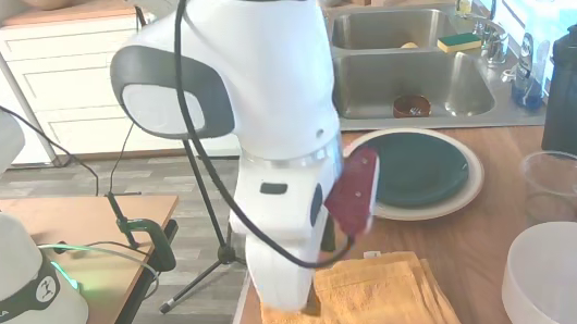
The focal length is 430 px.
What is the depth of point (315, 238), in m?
0.403
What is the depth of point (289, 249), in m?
0.330
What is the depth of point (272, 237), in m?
0.336
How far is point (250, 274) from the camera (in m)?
0.346
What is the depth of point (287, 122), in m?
0.322
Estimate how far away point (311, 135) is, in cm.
33.6
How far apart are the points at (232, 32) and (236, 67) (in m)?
0.026
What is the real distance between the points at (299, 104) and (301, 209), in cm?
7.9
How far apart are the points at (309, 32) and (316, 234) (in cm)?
20.2
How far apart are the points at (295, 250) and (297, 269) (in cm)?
1.6
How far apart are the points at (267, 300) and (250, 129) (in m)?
0.147
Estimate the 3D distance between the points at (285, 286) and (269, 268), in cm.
2.2
